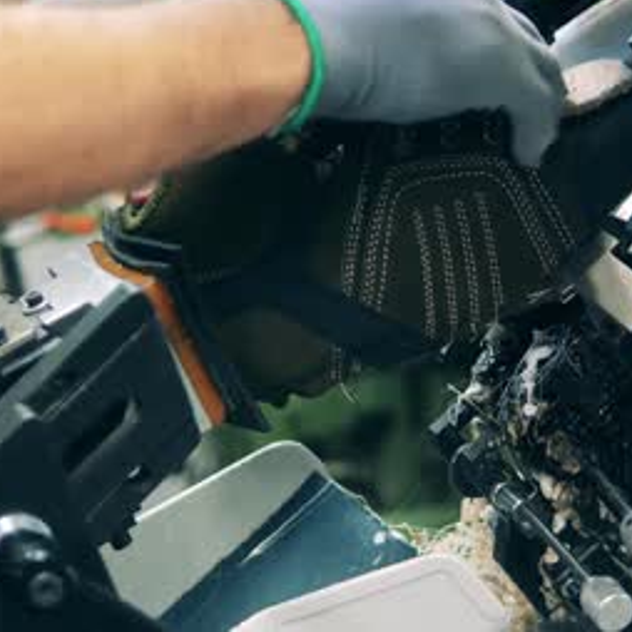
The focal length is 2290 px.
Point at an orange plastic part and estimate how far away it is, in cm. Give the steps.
Location: (170, 332)
Opposite edges: (100, 242), (227, 416)
Span in the image = √((227 - 100)² + (416 - 242)²) = 215 px
True span ≈ 11.4 cm
Depth = focal length × true span / span in the image = 2290 × 11.4 / 215 = 121.4 cm
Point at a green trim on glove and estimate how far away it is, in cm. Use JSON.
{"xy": [314, 55], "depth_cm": 116.9}
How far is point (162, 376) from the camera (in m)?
1.18
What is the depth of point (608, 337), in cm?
128.1
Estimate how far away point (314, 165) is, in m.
1.24
